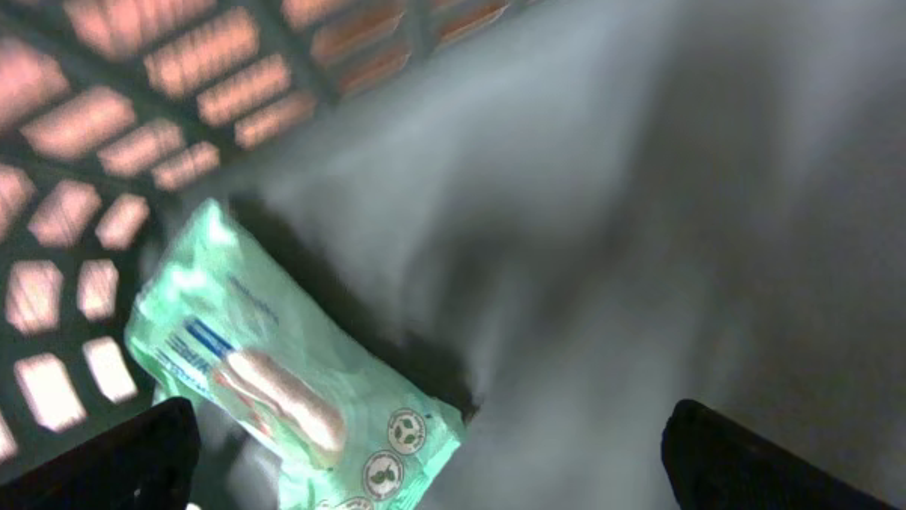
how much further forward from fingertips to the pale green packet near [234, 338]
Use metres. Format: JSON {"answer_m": 0.05}
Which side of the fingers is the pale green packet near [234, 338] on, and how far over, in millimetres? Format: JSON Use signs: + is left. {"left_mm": 59}
